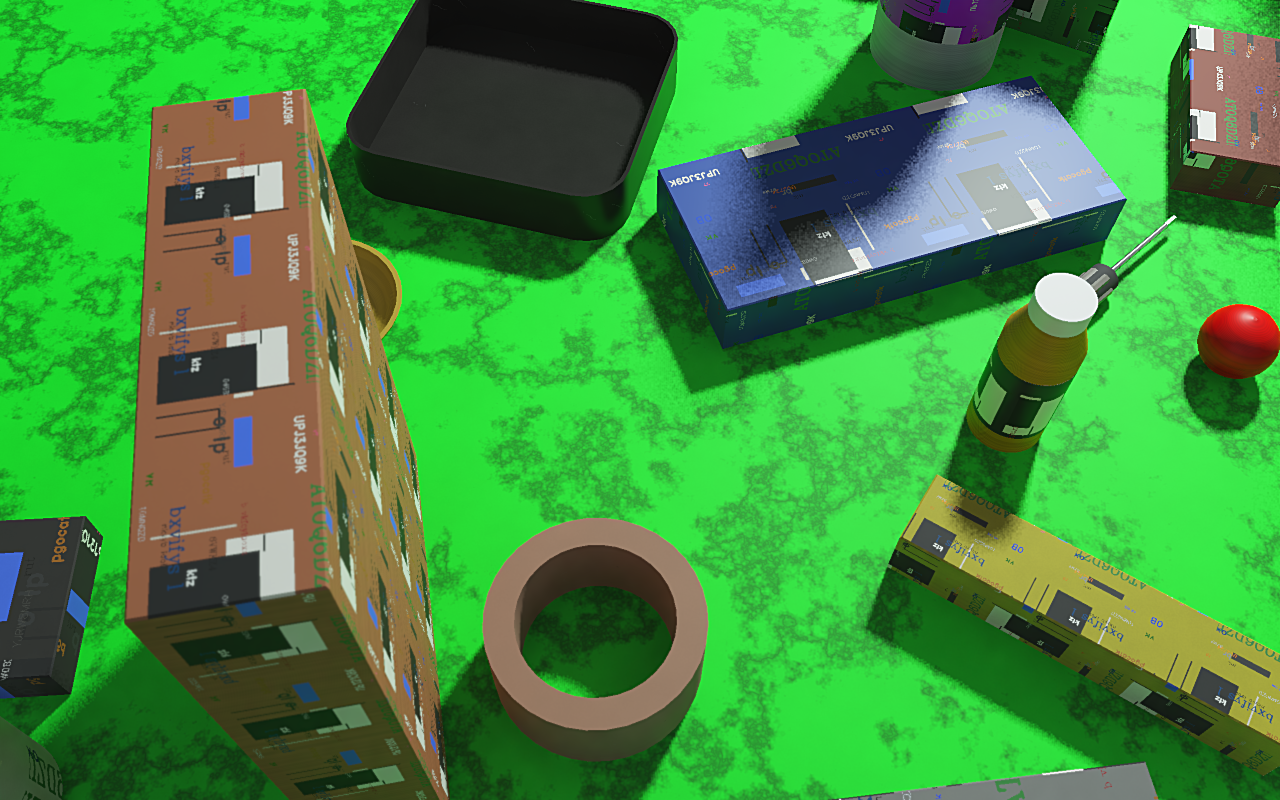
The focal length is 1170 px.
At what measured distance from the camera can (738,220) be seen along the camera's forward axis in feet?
2.279

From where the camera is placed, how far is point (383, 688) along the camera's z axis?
391 millimetres

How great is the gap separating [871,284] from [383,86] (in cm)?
34.6

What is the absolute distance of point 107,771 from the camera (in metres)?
0.554

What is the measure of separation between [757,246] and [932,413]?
139 mm

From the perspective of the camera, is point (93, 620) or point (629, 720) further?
point (93, 620)

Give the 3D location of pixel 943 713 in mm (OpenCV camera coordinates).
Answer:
(148, 153, 572)

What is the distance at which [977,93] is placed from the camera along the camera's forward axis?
0.755 m

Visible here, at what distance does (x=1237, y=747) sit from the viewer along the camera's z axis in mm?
550

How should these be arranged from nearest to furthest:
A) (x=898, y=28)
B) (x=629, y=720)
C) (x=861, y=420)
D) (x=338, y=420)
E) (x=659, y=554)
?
(x=338, y=420) → (x=629, y=720) → (x=659, y=554) → (x=861, y=420) → (x=898, y=28)

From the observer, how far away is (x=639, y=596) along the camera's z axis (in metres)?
0.604

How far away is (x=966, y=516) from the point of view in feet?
1.940

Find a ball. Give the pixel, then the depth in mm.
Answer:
(1239, 341), 650 mm

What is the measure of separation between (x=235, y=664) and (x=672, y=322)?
0.398 m

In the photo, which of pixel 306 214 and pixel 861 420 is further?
pixel 861 420

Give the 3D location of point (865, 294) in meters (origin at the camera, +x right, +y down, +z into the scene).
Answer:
(0.133, -0.062, 0.694)

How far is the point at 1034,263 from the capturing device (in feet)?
2.387

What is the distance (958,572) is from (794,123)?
1.151ft
